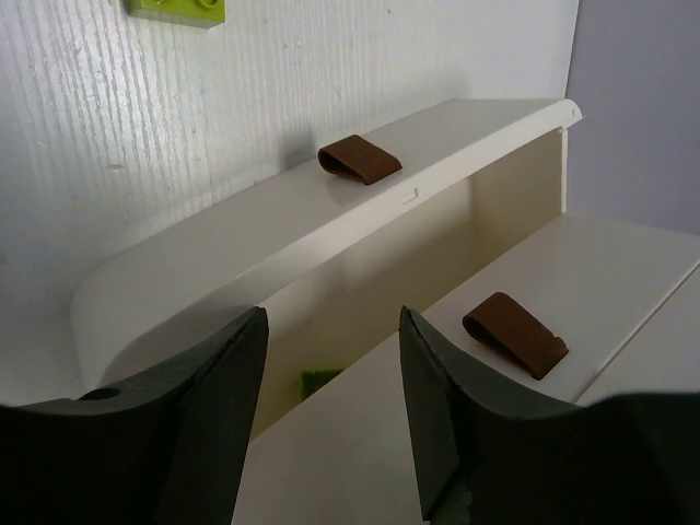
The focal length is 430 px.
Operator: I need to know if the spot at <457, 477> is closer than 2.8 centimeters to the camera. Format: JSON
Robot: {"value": false}
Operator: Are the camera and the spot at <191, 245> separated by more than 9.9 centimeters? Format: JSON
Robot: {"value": true}
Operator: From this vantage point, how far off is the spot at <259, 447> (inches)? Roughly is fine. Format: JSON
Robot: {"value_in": 6}
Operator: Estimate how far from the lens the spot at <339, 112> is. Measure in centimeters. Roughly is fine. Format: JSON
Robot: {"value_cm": 23}
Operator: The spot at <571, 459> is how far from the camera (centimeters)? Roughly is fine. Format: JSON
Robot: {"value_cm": 4}
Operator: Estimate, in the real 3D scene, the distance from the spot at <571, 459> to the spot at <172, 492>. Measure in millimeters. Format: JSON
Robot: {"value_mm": 62}
